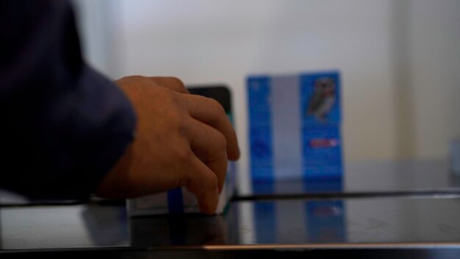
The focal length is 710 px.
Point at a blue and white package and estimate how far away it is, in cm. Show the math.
Pixel: (295, 126)
Edge pixels: (293, 178), (297, 74)
Size in the image = √((297 − 293)² + (178 − 74)²) = 104 px
Real size ≈ 11.0 cm
Distance = focal length × real size ÷ size in the image = 710 × 11.0 ÷ 104 = 75.1 cm
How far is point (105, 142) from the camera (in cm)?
43.3
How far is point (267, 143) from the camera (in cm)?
76.7
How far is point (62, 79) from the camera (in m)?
0.418
